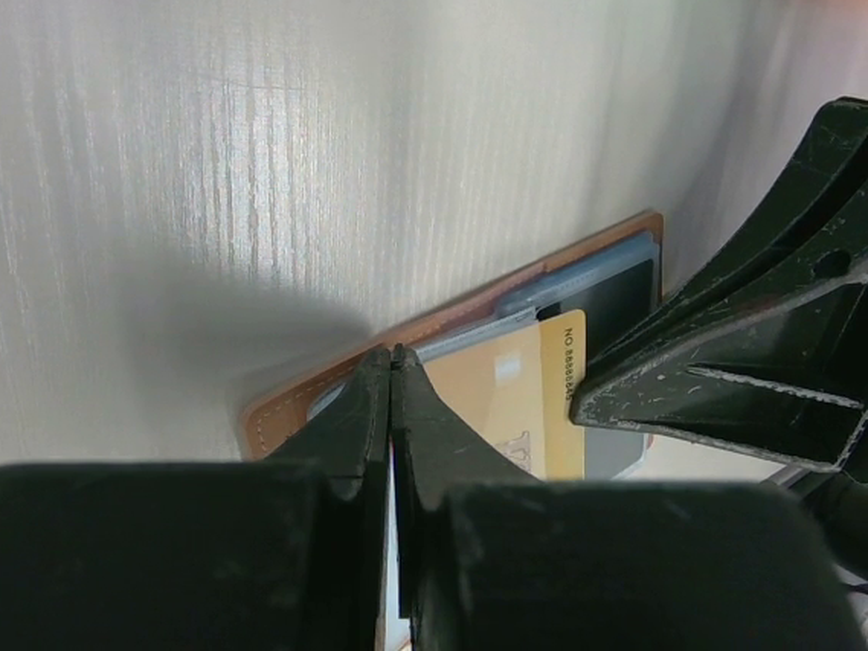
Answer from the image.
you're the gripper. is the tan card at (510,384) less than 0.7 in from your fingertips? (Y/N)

N

